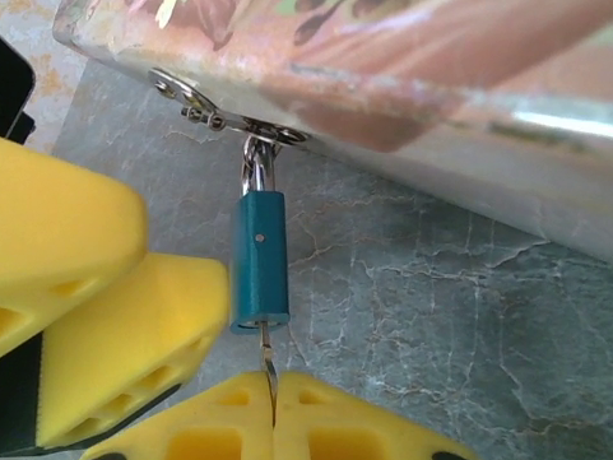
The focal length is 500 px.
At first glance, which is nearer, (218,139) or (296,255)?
(296,255)

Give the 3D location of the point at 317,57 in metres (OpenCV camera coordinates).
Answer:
(0.001, -0.023, 0.066)

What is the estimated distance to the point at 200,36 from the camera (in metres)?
0.089

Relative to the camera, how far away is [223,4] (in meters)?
0.086

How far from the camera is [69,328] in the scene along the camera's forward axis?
5.17 inches

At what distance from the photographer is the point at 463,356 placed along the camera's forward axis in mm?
120

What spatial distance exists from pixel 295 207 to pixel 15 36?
51.9 centimetres

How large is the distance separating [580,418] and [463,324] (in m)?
0.030

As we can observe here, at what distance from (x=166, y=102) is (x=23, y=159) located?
0.245 m

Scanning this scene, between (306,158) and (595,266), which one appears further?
(306,158)

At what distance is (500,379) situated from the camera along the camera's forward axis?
112mm

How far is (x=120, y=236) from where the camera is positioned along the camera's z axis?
0.084 meters

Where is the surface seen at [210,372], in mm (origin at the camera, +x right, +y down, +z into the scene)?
(-37, 55, 193)

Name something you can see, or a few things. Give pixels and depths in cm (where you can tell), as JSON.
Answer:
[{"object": "table", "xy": [437, 292], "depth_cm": 12.9}, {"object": "tin", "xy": [475, 23]}, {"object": "key", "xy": [268, 365]}, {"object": "padlock", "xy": [260, 259], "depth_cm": 9.5}]

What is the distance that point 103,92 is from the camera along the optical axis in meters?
0.435

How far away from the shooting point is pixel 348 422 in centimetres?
7.4

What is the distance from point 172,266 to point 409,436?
0.080 m

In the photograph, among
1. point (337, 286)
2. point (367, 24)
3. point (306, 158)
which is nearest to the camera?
point (367, 24)
